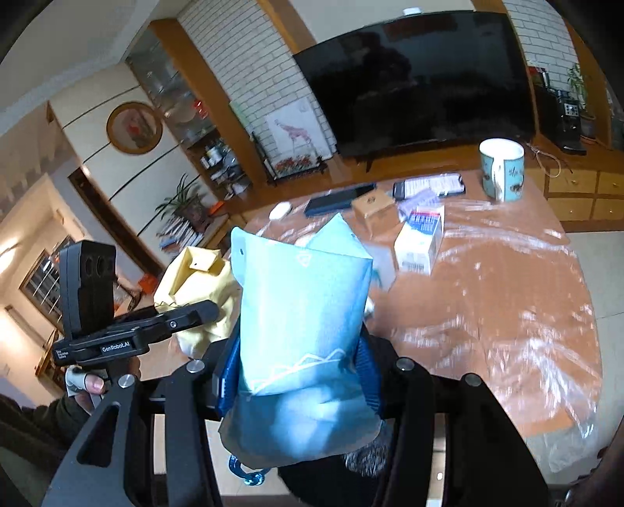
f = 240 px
[request] Quick sanity check: the spot at [471, 260] more than 10 cm out from the camera? Answer yes or no.
[reply] yes
[request] Which sits closer to the camera, the spot at [368, 389] or the spot at [323, 199], in this frame? Reply in plain English.
[reply] Depth-wise, of the spot at [368, 389] and the spot at [323, 199], the nearer is the spot at [368, 389].
[request] Which is further off, the spot at [432, 361] or the spot at [275, 142]? Reply in plain English.
[reply] Ranking the spot at [432, 361] and the spot at [275, 142] by depth, the farther comes out as the spot at [275, 142].
[request] How far does the camera sit from the spot at [218, 165]? Reply in plain English.
[reply] Measured from the camera, the spot at [218, 165] is 194.5 cm away.
[request] Report the depth value at the spot at [312, 416]. Reply in plain English.
[reply] The spot at [312, 416] has a depth from the camera of 8.3 cm.
[request] I'd like to know the distance between the spot at [432, 361] and the spot at [368, 389]. Reply in plain English.
[reply] distance from the spot at [432, 361] to the spot at [368, 389] is roughly 17.2 cm
